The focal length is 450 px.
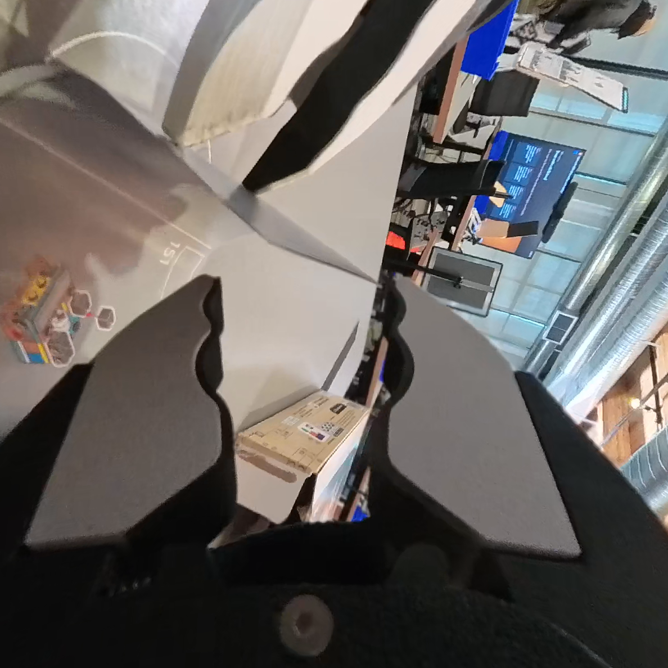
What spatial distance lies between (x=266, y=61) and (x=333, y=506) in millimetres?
527

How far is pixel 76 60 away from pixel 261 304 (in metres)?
0.219

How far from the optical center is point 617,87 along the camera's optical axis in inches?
76.37

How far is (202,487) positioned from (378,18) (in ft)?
0.437

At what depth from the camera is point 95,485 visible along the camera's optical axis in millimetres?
67

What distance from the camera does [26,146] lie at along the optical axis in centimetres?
12.1

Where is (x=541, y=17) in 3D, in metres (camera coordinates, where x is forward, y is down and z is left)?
(2.859, -2.012, -1.302)

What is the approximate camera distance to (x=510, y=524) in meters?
0.068

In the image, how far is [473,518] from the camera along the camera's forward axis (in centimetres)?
6.8

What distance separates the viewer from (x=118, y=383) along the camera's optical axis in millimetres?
85

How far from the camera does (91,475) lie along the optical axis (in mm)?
69

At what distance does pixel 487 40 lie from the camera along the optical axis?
1.425 metres

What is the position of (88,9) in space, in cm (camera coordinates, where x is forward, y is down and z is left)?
(12.3, -9.5, 7.2)

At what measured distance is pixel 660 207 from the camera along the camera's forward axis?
202.84 inches

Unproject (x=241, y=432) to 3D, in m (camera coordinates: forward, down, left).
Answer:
(0.384, 0.082, 0.081)
